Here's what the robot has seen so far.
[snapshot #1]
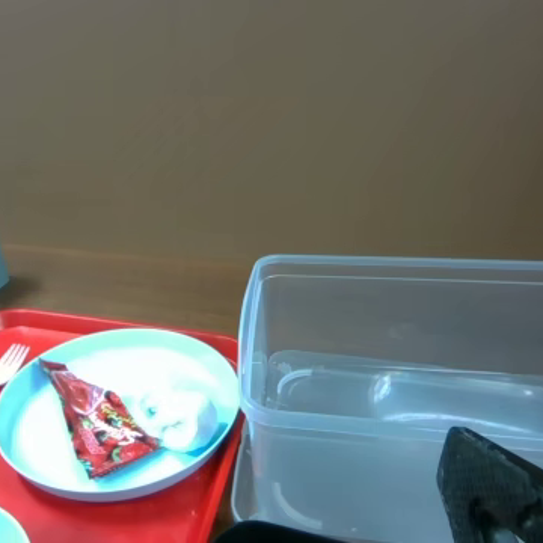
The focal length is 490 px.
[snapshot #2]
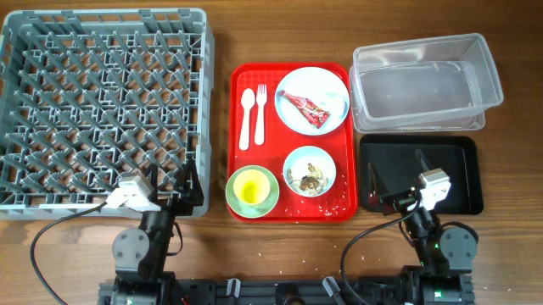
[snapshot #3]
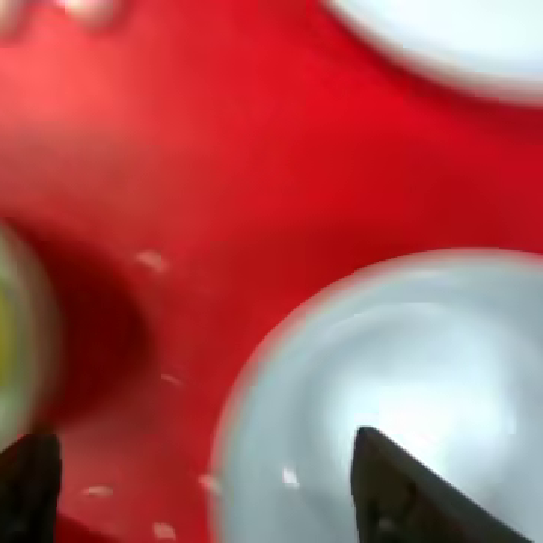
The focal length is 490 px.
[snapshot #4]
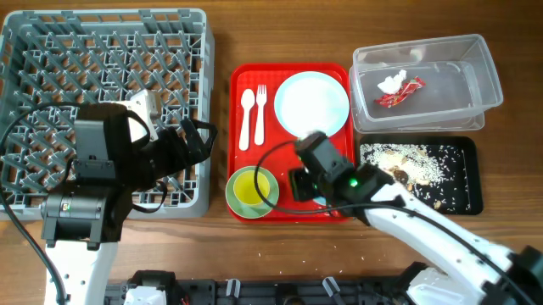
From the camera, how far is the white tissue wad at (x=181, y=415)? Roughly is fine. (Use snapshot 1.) 0.36 meters.
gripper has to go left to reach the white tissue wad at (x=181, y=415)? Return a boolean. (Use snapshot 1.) True
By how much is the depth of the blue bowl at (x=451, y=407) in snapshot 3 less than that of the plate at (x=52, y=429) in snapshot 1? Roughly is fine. 0.21 meters.
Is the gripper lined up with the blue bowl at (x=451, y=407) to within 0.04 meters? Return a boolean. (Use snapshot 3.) False
